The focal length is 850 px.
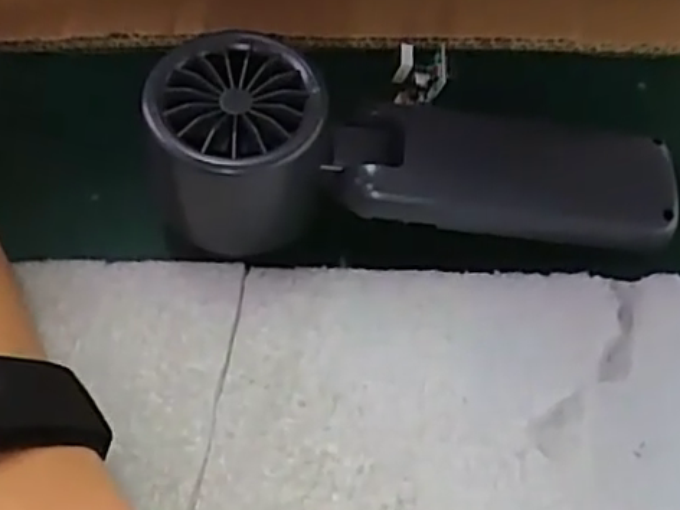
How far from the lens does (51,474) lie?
195 millimetres

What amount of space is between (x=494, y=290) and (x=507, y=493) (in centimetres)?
6.3

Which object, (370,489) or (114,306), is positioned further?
(114,306)

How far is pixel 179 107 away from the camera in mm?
243

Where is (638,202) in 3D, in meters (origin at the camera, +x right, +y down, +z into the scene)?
(0.094, -0.017, 0.267)

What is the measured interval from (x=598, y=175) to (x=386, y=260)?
0.240 ft

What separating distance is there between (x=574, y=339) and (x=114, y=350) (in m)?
0.139

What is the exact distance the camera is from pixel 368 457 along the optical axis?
9.37 inches

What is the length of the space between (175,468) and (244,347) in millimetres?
41

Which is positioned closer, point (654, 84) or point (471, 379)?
point (471, 379)

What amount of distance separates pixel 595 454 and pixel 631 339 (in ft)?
0.127

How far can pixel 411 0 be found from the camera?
1.333 ft

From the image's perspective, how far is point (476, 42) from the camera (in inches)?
12.51

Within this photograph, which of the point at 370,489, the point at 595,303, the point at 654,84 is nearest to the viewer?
the point at 370,489

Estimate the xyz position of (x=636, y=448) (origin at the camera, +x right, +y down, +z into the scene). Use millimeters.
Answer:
(81, 53, 232)

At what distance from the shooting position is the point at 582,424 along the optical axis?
23.7cm

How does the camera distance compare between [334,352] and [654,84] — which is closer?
[334,352]

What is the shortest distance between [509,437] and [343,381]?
5.0cm

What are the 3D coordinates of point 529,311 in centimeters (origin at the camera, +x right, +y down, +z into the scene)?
(5.7, 1.7, 25.6)

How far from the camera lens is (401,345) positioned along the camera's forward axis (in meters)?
0.254

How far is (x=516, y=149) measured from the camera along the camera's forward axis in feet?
0.890

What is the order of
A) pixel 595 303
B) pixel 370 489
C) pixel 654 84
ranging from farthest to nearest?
pixel 654 84 > pixel 595 303 > pixel 370 489

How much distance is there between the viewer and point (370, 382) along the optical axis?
24.9 cm
